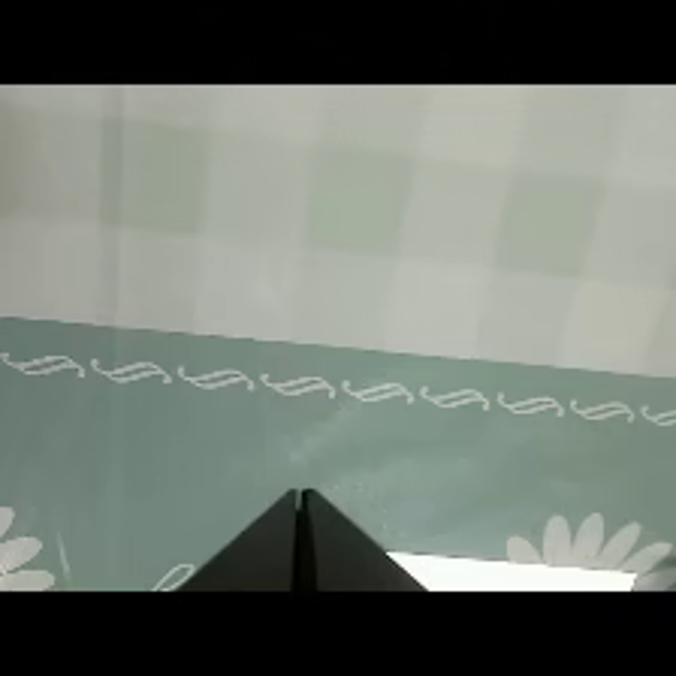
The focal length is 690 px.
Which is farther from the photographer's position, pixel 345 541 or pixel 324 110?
pixel 324 110

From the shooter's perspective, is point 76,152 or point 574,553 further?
point 574,553

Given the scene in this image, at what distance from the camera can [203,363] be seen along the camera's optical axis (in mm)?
307

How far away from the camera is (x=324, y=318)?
0.31 metres

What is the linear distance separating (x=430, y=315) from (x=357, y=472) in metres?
0.08

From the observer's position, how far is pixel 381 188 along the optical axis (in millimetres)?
293

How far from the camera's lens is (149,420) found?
312 mm

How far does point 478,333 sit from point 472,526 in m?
0.10

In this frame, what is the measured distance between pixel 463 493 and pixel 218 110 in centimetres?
21.2

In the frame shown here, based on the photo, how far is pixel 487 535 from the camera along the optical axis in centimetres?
35.5

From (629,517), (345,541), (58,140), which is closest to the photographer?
(345,541)

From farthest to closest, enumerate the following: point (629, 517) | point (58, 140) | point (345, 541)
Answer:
1. point (629, 517)
2. point (58, 140)
3. point (345, 541)

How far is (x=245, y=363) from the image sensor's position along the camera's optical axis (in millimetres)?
310

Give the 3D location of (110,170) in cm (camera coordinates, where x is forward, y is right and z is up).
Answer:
(27.8, -7.4, 8.3)

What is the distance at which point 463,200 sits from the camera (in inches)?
11.76

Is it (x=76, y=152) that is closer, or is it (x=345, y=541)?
(x=345, y=541)

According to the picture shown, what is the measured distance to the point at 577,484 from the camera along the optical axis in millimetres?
352

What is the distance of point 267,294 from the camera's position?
303 millimetres

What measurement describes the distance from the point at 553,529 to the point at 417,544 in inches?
2.85

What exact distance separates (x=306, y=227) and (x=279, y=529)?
0.545ft

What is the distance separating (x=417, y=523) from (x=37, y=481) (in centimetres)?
18.4

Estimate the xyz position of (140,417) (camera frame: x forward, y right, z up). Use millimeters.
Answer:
(311, -69, -19)

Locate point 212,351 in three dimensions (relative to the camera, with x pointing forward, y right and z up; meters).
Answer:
(0.306, -0.036, 0.011)
